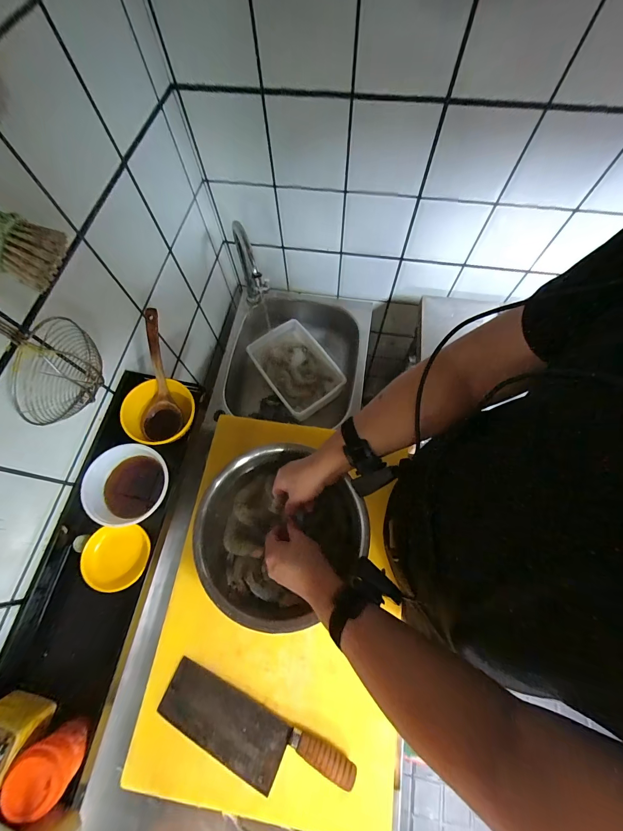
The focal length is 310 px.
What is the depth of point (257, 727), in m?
0.446
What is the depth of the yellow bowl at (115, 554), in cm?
44.8
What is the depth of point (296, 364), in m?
0.819
